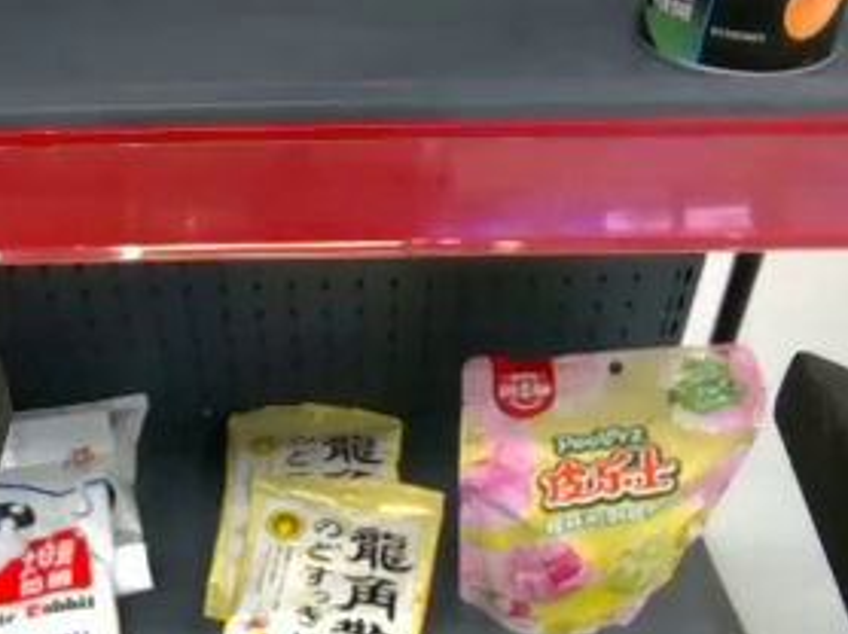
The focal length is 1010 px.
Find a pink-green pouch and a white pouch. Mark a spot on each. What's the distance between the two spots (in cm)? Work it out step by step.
Pink-green pouch: pixel (605, 486), depth ≈ 58.5 cm
White pouch: pixel (32, 592), depth ≈ 64.9 cm
Difference in the image plane ≈ 35.9 cm
Depth difference = 64.9 - 58.5 = 6.4 cm
Distance = √(difference in the image plane² + depth difference²) = √(35.9² + 6.4²) = 36.5 cm
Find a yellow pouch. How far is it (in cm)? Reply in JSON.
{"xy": [327, 608], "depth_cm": 65.1}
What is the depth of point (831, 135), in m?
0.30
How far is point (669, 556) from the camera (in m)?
0.65
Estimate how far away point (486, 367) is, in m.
0.56
